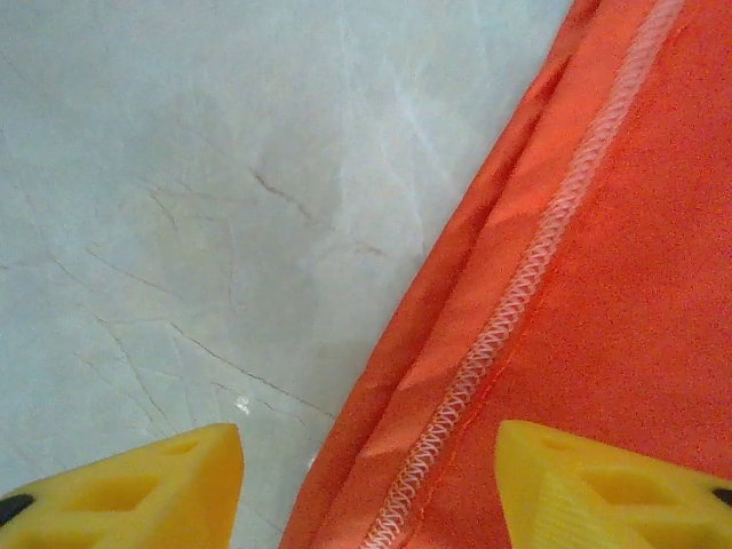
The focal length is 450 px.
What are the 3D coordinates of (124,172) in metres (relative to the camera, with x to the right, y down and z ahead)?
(-0.077, -0.034, 0.145)

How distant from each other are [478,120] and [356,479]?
10.3 centimetres

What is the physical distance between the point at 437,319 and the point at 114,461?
0.08 m

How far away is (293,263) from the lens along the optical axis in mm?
132

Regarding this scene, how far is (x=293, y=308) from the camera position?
0.13 metres

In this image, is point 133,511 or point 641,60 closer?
point 133,511

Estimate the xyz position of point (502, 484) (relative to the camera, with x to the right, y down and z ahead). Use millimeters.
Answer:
(29, 42, 90)

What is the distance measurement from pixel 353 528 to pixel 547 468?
7.2 centimetres

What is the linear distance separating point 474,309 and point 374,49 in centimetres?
7.8

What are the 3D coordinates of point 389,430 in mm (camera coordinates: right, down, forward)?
(8, 42, 121)

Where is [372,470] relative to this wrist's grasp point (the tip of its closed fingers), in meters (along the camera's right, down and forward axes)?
(0.002, 0.018, 0.029)

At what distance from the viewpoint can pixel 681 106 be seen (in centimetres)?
10.9

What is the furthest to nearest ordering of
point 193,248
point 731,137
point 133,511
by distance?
1. point 193,248
2. point 731,137
3. point 133,511

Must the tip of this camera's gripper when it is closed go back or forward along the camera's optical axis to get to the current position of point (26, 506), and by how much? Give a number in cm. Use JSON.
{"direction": "back", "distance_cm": 3.1}

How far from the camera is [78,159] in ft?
0.49

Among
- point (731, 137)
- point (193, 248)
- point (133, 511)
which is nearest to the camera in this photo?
point (133, 511)

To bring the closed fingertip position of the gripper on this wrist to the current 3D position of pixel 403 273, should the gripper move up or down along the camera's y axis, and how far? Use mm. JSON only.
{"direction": "up", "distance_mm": 36}

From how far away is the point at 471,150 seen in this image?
0.12m

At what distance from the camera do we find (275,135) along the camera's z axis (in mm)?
134

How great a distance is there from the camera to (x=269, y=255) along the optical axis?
0.13 metres

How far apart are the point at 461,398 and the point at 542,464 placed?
0.05m

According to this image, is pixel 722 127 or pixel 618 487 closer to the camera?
pixel 618 487

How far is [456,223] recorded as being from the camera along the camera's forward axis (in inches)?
4.71

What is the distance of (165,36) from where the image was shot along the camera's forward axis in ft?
0.47

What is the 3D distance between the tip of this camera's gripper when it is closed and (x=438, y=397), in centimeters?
3.2

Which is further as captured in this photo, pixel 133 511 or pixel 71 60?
pixel 71 60

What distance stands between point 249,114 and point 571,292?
0.10 m
